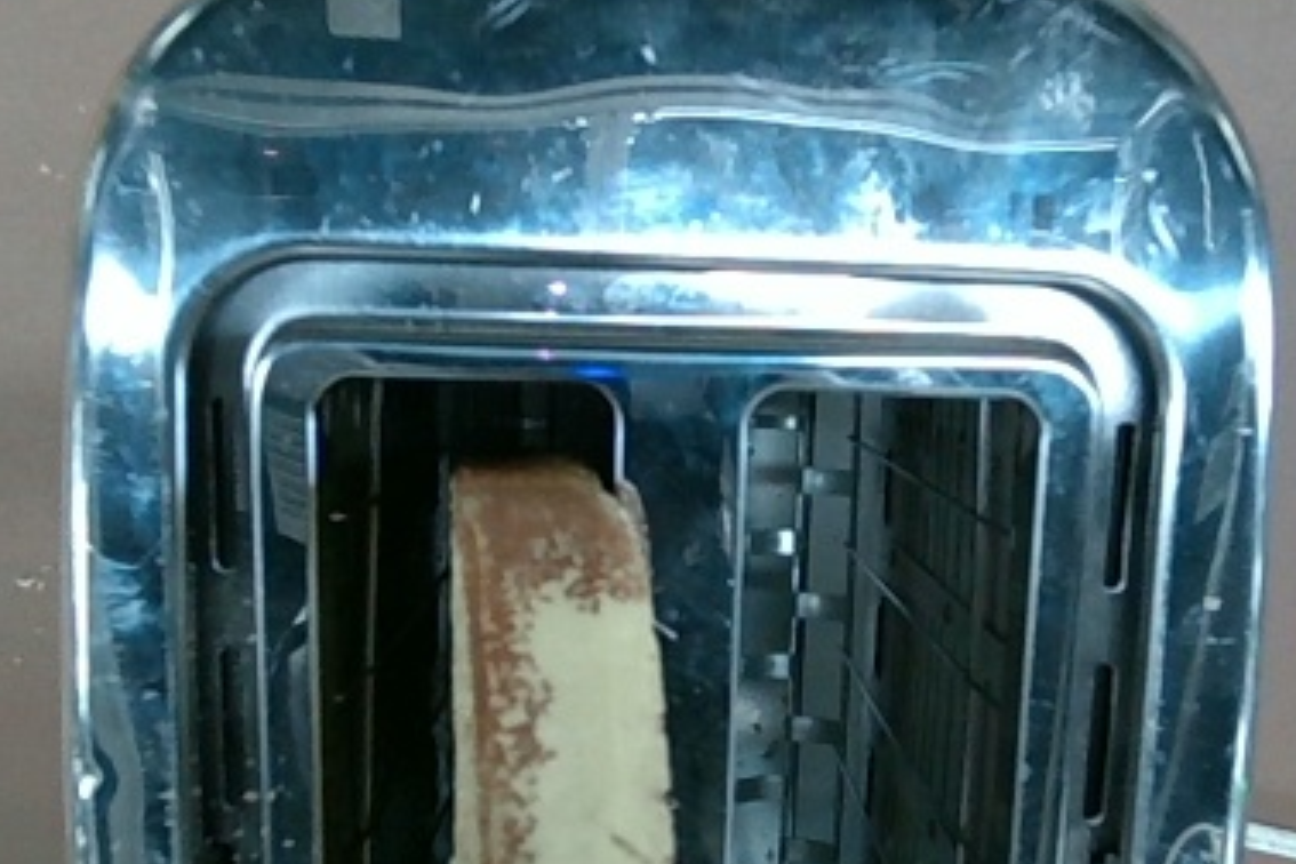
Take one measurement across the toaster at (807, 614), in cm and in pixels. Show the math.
Physical span ≈ 14.7 cm
Edge pixels: (71, 578), (1256, 637)
Span in the image = √((1256 - 71)² + (637 - 578)²) = 1186 px
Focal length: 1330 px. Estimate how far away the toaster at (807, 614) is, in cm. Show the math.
Depth = focal length × physical span / span in the image = 1330 × 14.7 / 1186 = 16.5 cm
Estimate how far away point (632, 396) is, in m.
0.162
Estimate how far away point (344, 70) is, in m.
0.152
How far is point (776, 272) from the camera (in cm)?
15.8
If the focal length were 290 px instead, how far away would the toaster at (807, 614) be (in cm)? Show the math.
Depth = focal length × physical span / span in the image = 290 × 14.7 / 1186 = 3.6 cm
